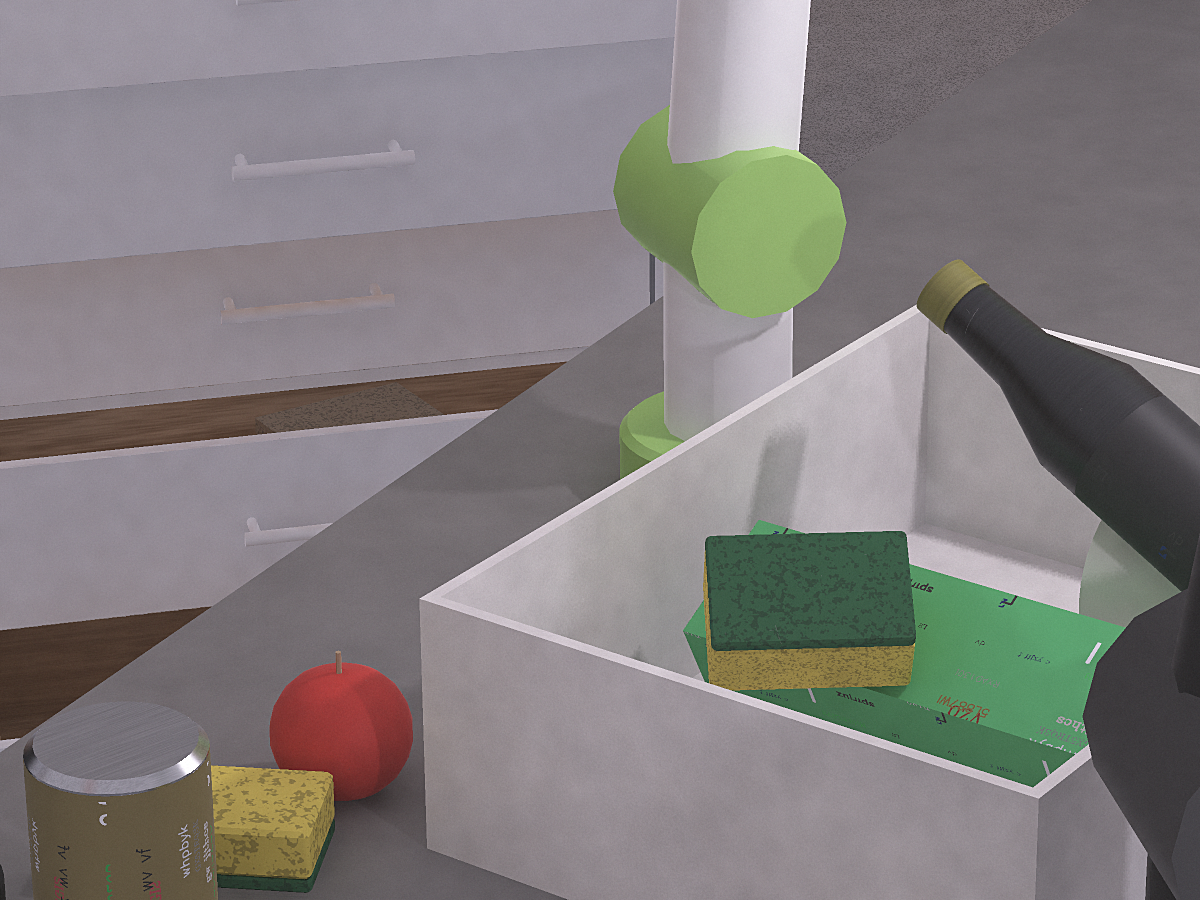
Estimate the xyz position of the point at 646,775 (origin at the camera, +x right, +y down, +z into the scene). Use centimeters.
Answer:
(1.9, 13.3, 174.5)

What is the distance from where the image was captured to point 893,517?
6.869 feet

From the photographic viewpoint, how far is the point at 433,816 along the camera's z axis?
1.83m

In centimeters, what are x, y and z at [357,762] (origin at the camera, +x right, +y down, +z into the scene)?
(-10.5, 13.5, 184.6)

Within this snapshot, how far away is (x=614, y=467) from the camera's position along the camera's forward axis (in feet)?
7.20

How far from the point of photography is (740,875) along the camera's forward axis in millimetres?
1733

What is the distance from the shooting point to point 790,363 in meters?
2.14

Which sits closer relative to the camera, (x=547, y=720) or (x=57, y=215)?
(x=547, y=720)

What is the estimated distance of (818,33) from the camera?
5.07 metres

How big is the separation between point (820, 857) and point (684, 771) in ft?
0.23

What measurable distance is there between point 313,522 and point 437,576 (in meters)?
1.24

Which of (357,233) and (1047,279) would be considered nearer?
(1047,279)

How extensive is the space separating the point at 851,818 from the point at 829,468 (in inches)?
14.60

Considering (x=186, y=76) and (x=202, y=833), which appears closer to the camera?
(x=202, y=833)

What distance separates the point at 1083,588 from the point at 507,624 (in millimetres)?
313

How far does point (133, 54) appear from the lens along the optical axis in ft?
9.92

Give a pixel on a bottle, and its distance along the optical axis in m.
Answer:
(1084, 420), 1.885 m

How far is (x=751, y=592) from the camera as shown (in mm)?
1803
